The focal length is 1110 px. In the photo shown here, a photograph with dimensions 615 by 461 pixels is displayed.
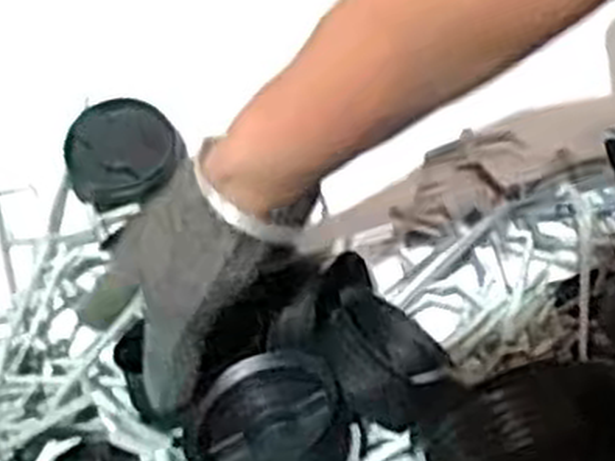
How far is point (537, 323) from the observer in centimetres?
58.3

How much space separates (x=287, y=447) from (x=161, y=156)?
9.57 inches

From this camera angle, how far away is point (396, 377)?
1.790 ft

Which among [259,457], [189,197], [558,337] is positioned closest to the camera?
[189,197]

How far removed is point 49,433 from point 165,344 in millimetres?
116

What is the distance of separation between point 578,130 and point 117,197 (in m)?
0.288

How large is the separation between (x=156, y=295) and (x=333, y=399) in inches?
4.14

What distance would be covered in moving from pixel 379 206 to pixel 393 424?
0.174m

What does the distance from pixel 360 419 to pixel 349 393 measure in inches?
0.59

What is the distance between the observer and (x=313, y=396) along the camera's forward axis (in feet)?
1.748

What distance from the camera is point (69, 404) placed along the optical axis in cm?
58.0

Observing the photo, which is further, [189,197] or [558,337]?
[558,337]

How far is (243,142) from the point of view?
0.457 metres

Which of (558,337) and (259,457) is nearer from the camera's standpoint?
(259,457)

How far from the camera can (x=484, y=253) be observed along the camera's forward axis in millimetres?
653

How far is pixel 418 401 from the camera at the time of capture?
537mm

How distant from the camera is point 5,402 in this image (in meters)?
0.566

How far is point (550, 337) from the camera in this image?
0.582 meters

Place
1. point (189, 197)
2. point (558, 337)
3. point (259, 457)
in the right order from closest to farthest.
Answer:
point (189, 197) < point (259, 457) < point (558, 337)

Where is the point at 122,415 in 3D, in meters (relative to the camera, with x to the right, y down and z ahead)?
(-0.096, 0.095, 0.573)

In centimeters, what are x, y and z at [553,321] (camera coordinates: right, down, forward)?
(13.1, 4.9, 58.5)

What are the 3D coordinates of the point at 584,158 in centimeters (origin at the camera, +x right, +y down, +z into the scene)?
(17.2, -4.5, 68.2)
